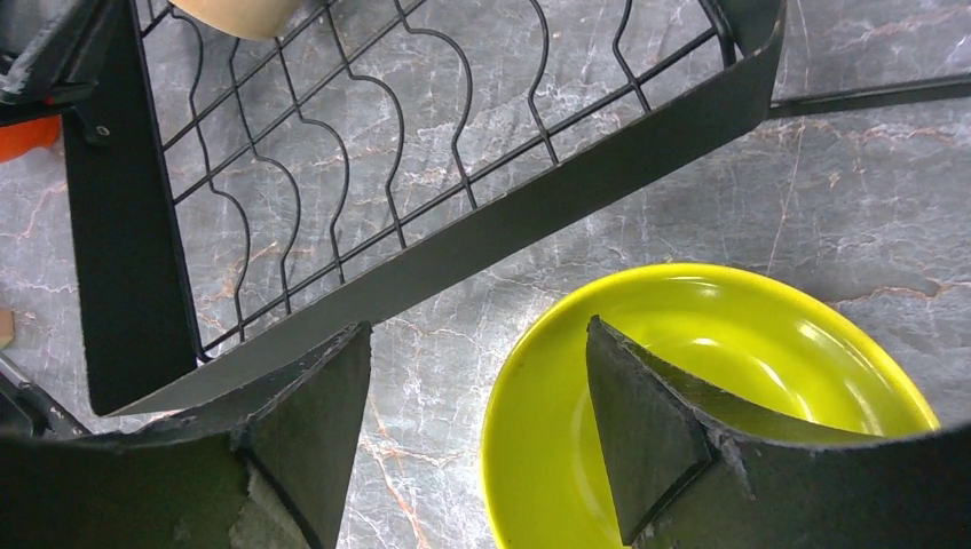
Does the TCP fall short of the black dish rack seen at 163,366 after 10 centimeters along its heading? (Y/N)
N
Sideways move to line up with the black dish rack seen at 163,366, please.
Roughly 16.6 centimeters to the left.
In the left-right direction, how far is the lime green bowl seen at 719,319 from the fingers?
7.6 centimeters to the right, approximately.
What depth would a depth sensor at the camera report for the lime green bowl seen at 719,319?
It's roughly 15.6 centimeters from the lens.
